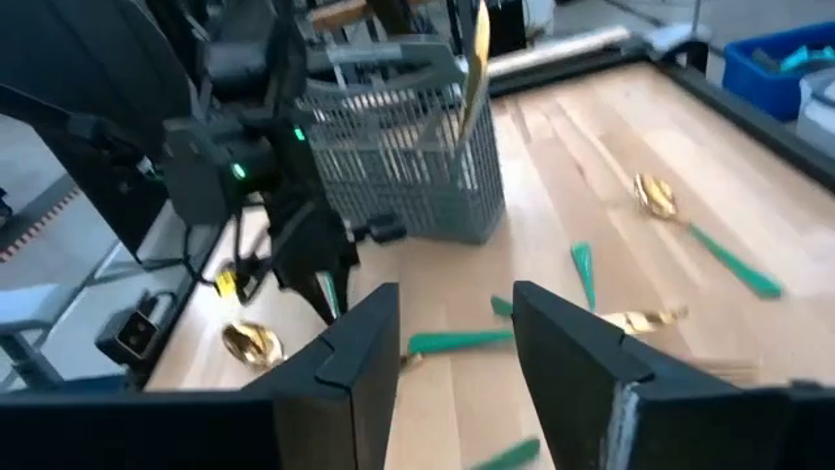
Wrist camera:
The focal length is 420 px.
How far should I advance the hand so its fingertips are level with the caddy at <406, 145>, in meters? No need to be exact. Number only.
0.34
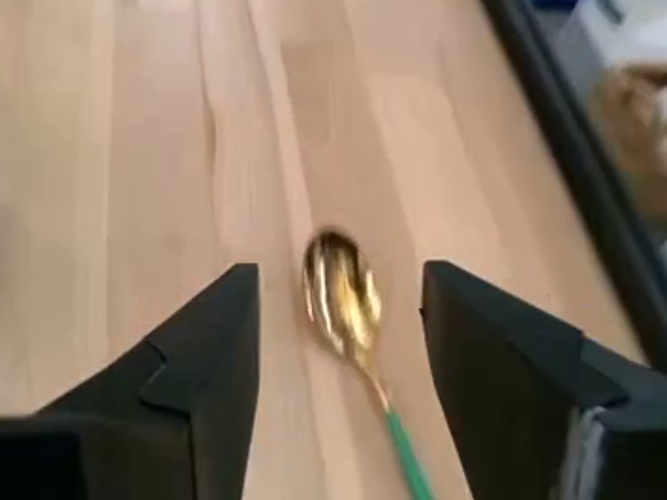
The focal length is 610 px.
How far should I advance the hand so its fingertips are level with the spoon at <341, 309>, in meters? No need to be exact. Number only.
0.13
